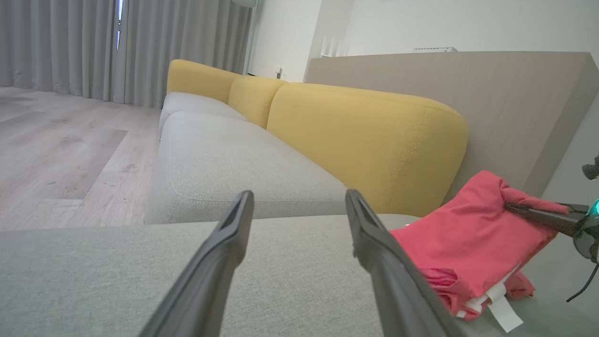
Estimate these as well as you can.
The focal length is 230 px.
Range to the spot at pixel (412, 250)? Use a full sentence.
=> The estimated depth of the spot at pixel (412, 250) from the camera is 13.1in.
Need depth of the spot at pixel (209, 190) from the camera. Use a full sentence.
=> The z-distance from the camera to the spot at pixel (209, 190) is 19.8in.
what is distance between the spot at pixel (464, 99) and the spot at pixel (289, 34)
Use a full sentence.
=> Taking depth into account, the spot at pixel (464, 99) and the spot at pixel (289, 34) are 67.8in apart.
Looking at this photo, what's the depth of the spot at pixel (464, 99)? Use a full sentence.
=> The camera depth at the spot at pixel (464, 99) is 32.5in.
How far apart are the spot at pixel (412, 250) and the spot at pixel (236, 108) in real space, point to point? Use a full sentence.
=> The direct distance between the spot at pixel (412, 250) and the spot at pixel (236, 108) works out to 83.9in.
